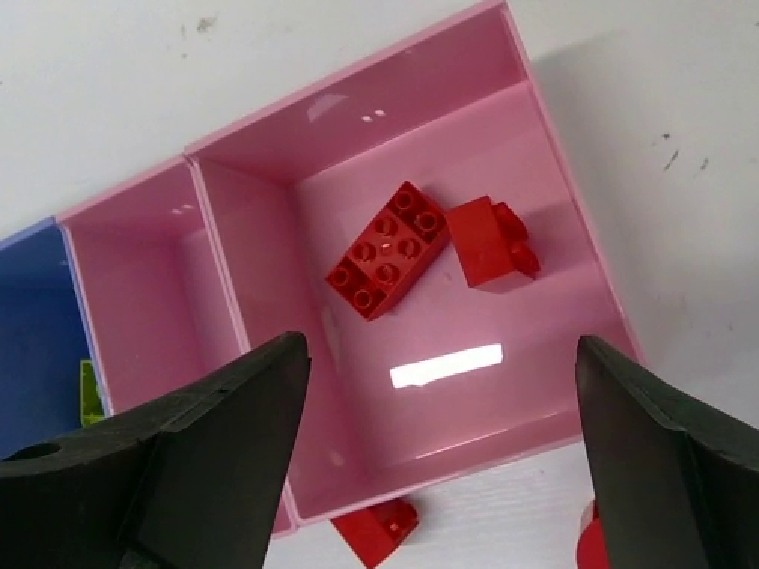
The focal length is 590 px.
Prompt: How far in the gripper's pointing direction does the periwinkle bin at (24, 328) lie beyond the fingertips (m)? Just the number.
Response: 0.095

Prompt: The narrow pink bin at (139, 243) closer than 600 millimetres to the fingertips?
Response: Yes

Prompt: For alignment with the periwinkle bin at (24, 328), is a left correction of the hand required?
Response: Yes

